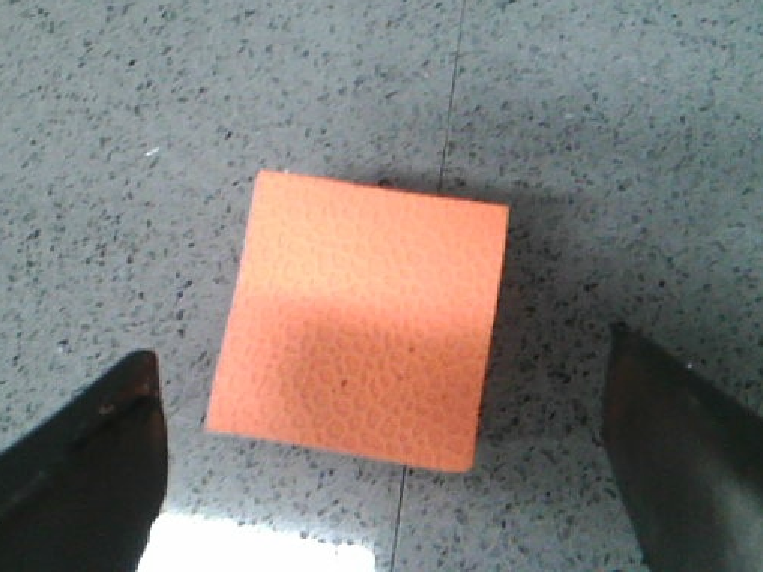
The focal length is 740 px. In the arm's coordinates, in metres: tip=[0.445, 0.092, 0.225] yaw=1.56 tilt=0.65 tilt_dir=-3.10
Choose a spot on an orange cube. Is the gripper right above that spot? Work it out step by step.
Orange cube: pixel (361, 331)
Going straight down, the gripper lands at: (397, 401)
Gap right in the picture ≈ -0.008 m
Gap up in the picture ≈ 0.015 m
Picture right, in the arm's axes = (cos(yaw), sin(yaw)) = (cos(1.56), sin(1.56)) = (0.011, 1.000)
Picture up, in the arm's axes = (-sin(yaw), cos(yaw)) = (-1.000, 0.011)
Move = gap right × picture right + gap up × picture up = -0.008 × (0.011, 1.000) + 0.015 × (-1.000, 0.011) = (-0.015, -0.008) m
Target = tip + move = (0.445, 0.092) + (-0.015, -0.008) = (0.430, 0.084) m
Length of the move = √((-0.015)² + (-0.008)²) = 0.017 m
Lined up (within 0.02 m)? 0.017 < 0.02, so yes
